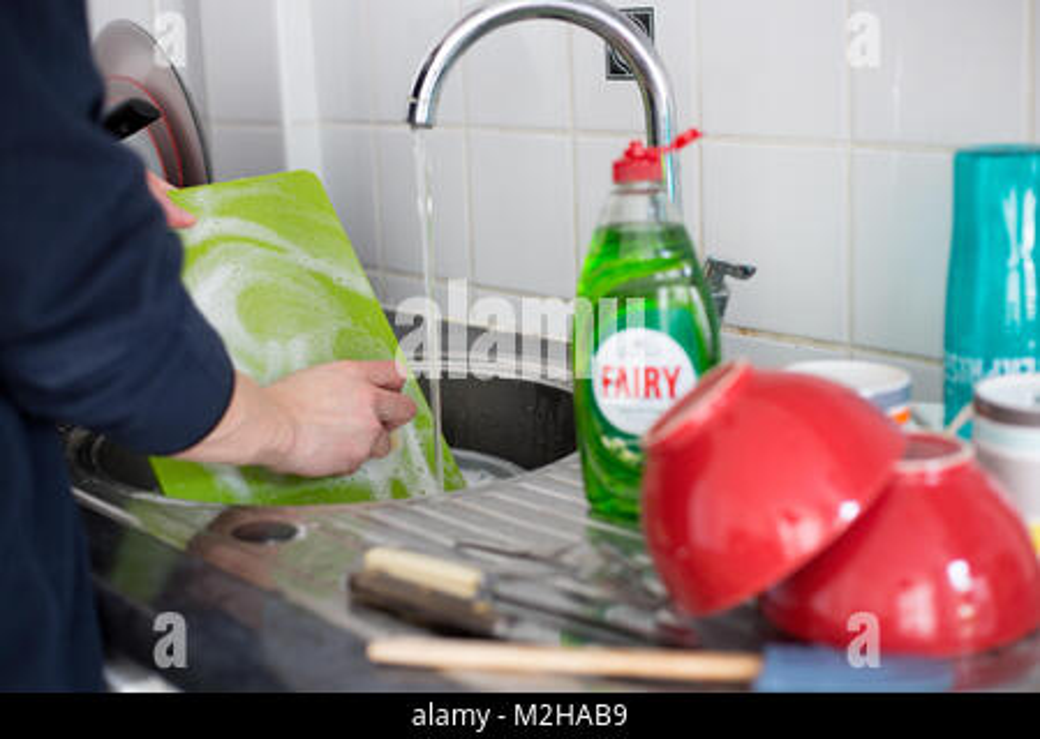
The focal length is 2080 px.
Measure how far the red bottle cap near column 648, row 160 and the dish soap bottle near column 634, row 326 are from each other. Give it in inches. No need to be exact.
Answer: 4 inches
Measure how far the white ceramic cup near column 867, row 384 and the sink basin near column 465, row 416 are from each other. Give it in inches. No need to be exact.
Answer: 23 inches
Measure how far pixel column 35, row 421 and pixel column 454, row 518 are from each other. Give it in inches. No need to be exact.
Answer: 11 inches
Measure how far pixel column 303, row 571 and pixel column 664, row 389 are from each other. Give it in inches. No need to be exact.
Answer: 9 inches
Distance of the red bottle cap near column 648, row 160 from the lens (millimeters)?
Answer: 1220 millimeters
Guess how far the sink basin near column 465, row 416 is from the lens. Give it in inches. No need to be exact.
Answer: 67 inches
